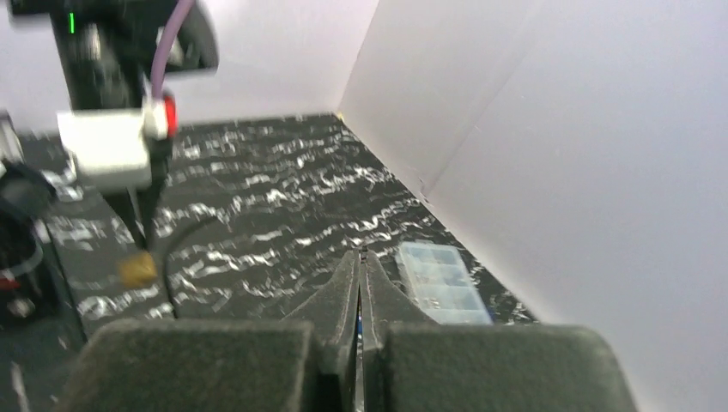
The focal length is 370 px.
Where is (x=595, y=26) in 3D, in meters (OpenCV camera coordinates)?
(0.384, -0.306, 0.612)

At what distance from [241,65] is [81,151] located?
67.4cm

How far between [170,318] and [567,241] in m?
0.705

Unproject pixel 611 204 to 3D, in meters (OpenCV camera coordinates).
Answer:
(0.441, -0.009, 0.658)

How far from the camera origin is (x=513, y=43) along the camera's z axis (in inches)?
27.83

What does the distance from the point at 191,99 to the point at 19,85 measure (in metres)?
0.283

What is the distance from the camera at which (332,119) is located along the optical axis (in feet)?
3.549

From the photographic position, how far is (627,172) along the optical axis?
0.630 m

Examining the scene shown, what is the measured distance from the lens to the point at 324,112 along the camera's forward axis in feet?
3.602

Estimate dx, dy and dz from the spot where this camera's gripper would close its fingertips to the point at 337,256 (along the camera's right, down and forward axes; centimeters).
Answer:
(-4.8, 6.8, 55.4)

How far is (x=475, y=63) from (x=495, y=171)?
228mm

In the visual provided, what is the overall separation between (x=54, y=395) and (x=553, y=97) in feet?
2.780

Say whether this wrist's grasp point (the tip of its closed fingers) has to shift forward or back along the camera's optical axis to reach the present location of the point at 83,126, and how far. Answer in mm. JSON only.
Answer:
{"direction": "forward", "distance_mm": 98}

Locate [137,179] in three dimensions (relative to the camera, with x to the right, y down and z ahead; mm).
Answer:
(-160, -21, 260)

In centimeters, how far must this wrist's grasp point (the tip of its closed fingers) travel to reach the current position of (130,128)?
21.1

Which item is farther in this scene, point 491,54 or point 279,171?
point 279,171

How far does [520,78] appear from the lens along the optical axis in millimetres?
714

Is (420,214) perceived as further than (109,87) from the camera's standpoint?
Yes

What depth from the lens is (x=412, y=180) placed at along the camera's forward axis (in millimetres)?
956

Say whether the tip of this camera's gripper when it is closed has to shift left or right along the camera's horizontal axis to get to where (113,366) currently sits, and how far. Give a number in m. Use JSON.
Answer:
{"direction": "left", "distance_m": 0.020}

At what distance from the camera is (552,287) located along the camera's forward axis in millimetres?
769

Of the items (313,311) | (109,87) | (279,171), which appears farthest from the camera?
(279,171)

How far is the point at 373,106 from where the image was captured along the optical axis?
0.991 meters

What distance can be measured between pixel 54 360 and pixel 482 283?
72.3cm

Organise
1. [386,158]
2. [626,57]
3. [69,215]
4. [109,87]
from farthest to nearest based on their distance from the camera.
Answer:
[386,158]
[626,57]
[69,215]
[109,87]

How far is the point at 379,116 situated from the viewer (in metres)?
0.982

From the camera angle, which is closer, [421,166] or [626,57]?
[626,57]
